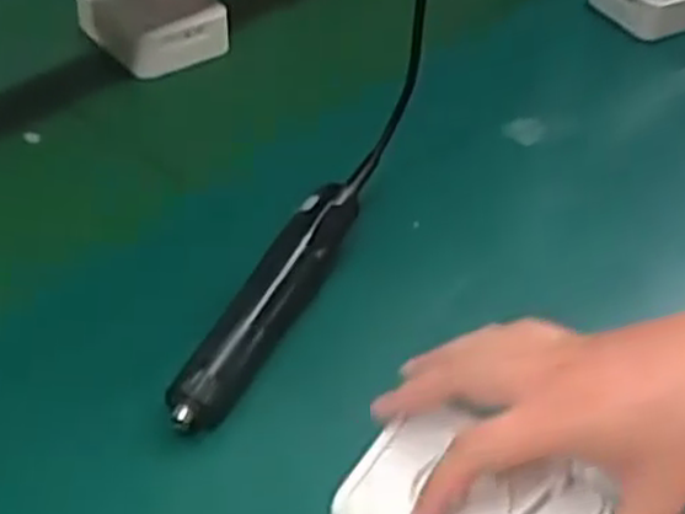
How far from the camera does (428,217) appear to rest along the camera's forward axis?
715 mm

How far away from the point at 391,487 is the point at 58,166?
1.429 ft

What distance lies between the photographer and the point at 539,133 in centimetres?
78.6

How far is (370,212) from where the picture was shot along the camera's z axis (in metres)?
0.691

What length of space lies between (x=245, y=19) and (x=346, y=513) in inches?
24.45

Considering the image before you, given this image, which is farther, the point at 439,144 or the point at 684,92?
the point at 684,92

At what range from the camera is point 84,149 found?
79.4cm

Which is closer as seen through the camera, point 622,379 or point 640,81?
point 622,379

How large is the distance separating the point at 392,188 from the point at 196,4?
0.288m

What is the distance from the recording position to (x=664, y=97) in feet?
2.877

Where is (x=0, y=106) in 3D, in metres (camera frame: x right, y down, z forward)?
(-0.273, -0.121, 0.771)

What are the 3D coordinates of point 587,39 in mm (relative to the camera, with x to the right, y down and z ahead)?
(235, -209, 895)

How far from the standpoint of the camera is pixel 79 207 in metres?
0.808

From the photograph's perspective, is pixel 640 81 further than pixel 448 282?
Yes

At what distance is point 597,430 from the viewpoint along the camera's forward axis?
1.511 feet

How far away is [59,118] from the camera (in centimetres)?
78.7

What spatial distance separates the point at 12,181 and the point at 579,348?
1.643 ft

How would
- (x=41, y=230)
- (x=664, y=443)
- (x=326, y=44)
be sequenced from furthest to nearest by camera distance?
(x=326, y=44), (x=41, y=230), (x=664, y=443)

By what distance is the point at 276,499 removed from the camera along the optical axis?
601 mm

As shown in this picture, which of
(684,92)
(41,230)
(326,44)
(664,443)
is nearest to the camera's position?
(664,443)

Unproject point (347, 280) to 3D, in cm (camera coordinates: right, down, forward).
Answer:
(0.4, 1.7, 67.9)

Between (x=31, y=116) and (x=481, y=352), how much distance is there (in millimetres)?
467

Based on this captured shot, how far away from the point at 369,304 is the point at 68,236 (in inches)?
11.06
